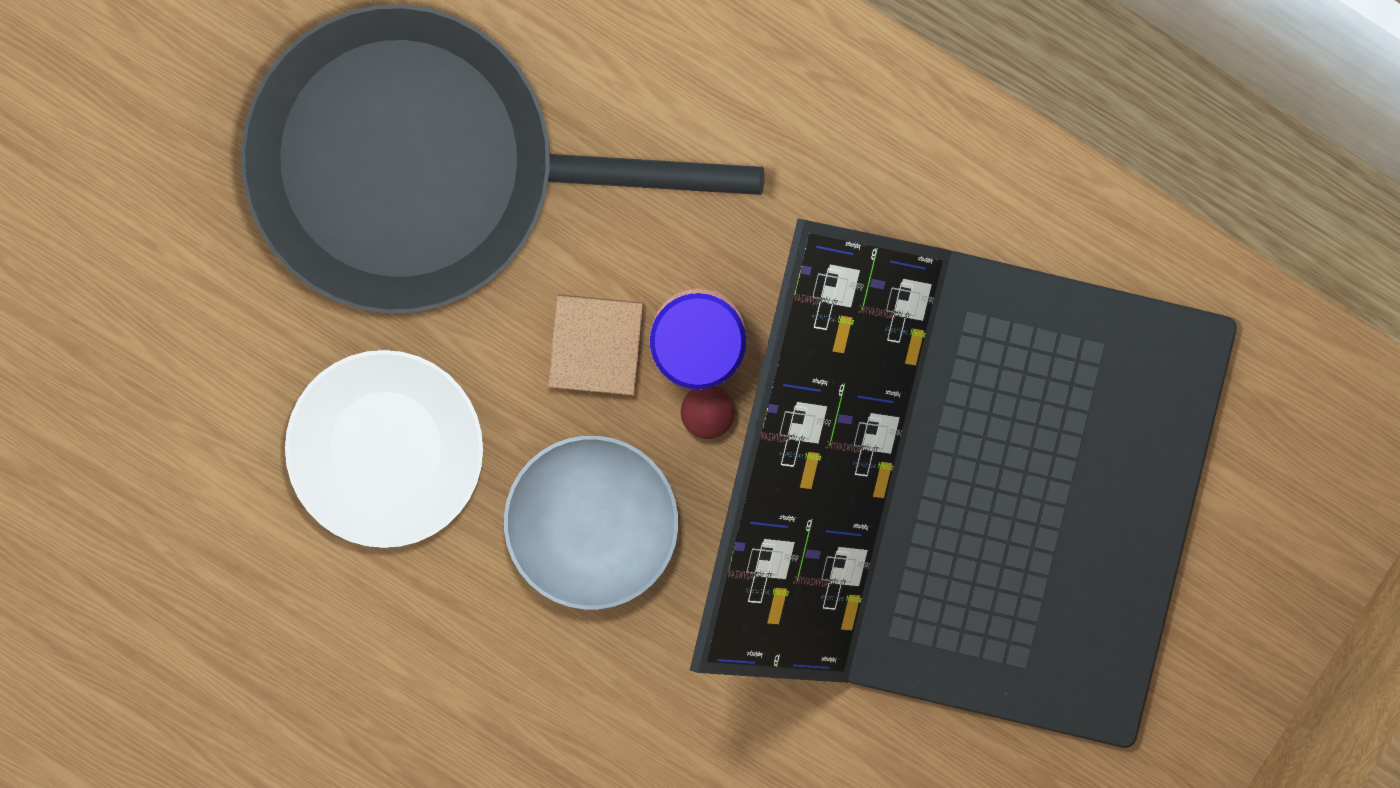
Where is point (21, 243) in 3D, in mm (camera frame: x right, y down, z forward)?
(-534, -118, 3964)

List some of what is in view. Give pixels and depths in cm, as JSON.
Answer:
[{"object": "laptop", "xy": [964, 484], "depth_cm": 396.1}, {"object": "pan", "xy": [415, 160], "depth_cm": 395.5}]

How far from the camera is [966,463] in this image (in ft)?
12.989

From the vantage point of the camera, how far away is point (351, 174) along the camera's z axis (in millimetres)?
3956

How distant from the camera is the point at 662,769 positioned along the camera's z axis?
3.987 metres

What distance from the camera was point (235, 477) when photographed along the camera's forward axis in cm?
397.4

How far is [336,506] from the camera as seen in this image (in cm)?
396.2

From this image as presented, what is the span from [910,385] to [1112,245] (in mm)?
195

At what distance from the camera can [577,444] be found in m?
3.946

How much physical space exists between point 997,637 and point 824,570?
0.162 metres

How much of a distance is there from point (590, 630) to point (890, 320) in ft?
1.140

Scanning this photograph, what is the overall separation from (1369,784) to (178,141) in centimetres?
107.8

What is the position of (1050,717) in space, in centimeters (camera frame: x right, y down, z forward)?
(27.6, 25.5, 397.2)

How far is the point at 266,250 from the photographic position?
396.4 centimetres

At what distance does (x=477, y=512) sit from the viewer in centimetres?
397.5
